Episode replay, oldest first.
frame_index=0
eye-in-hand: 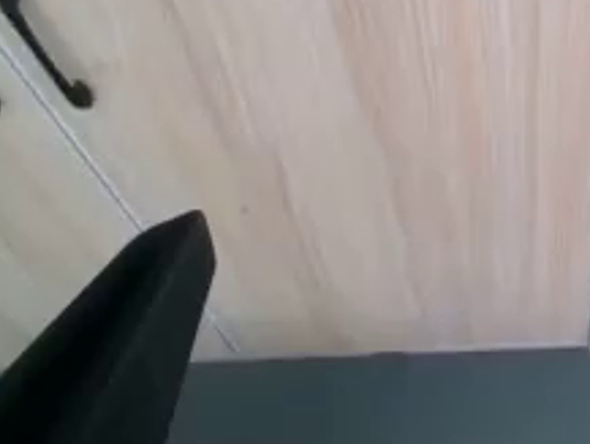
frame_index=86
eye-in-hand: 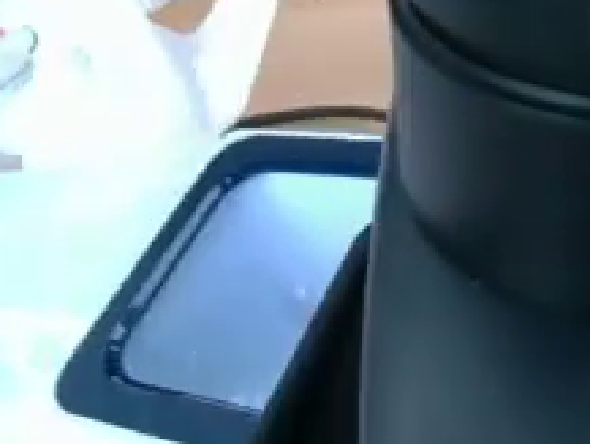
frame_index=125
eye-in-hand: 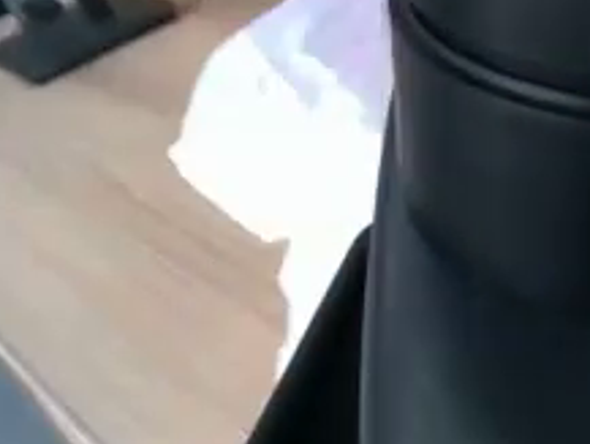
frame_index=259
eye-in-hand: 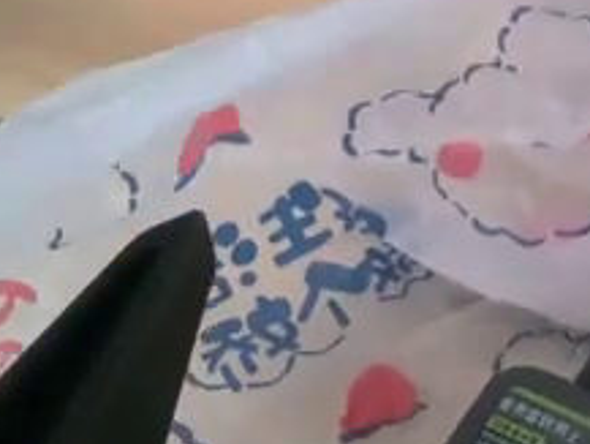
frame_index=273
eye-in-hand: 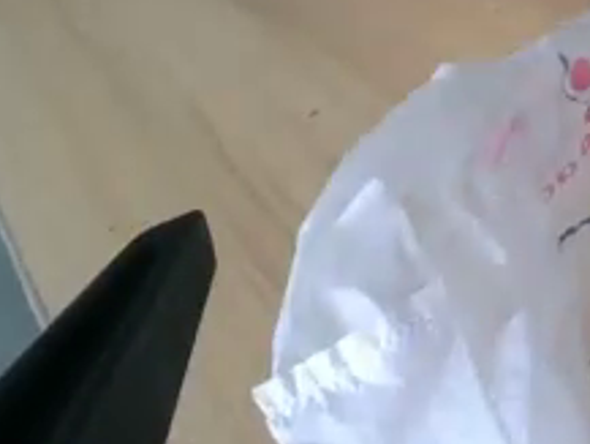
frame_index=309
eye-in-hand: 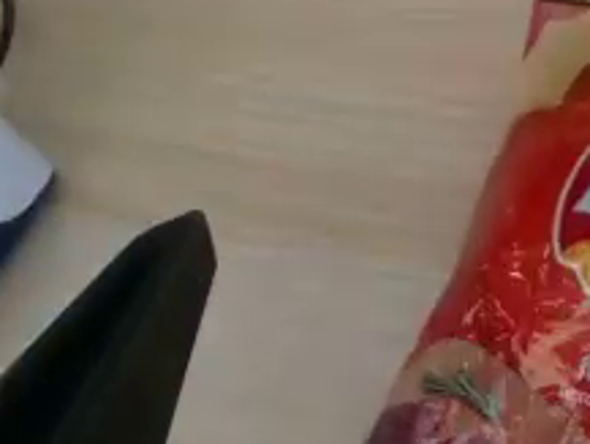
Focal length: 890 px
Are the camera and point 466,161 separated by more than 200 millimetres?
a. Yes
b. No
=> a
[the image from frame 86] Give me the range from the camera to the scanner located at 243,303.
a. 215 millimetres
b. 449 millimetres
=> a
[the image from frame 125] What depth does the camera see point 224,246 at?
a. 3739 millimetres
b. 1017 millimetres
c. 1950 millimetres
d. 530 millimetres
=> d
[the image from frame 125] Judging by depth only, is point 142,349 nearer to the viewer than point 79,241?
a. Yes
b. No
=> a
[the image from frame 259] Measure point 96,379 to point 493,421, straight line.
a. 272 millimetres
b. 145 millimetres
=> b
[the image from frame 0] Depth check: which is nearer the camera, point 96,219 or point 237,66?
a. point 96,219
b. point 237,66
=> b
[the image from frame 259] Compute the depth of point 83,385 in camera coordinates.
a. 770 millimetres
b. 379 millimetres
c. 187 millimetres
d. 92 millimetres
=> d
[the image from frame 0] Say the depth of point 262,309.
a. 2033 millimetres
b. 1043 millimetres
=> b
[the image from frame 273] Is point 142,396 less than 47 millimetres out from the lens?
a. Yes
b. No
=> b
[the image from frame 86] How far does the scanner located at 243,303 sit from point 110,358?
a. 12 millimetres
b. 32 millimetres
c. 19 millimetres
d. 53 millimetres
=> b
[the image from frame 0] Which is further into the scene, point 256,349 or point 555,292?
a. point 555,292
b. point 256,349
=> b
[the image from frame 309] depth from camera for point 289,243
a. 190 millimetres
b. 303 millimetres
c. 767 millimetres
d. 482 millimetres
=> b
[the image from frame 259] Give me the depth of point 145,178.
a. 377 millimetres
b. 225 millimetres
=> b
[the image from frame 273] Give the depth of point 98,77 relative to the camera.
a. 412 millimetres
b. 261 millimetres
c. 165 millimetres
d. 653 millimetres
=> d
